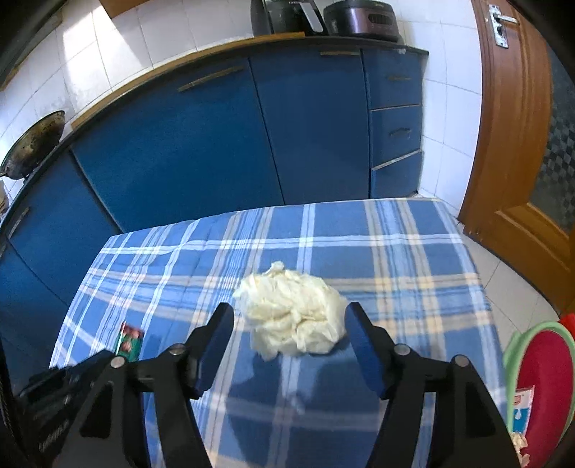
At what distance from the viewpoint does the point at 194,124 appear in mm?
412

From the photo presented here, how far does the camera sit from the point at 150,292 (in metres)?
0.210

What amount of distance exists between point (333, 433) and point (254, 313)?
93 mm

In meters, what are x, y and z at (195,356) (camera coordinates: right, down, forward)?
(-0.034, 0.040, 0.071)

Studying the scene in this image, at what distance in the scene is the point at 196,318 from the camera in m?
0.178

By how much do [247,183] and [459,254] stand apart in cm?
53.1

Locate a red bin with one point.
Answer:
[539, 382]

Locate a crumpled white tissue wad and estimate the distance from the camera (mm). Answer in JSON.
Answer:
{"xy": [293, 320], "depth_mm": 121}

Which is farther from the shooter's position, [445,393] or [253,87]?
[253,87]

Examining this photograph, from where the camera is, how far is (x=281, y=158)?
23.00 inches

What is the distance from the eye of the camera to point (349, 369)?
127 millimetres

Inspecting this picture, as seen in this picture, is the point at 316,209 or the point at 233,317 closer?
the point at 233,317

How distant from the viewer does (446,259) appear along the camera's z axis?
16.0 centimetres

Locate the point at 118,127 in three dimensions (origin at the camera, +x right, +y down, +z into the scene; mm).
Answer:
(-368, -266, 318)

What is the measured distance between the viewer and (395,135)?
0.732 meters

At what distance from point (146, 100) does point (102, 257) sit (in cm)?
33.6

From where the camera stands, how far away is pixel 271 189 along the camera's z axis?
0.630 metres

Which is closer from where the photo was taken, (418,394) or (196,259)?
(418,394)

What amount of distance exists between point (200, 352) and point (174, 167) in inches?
19.79
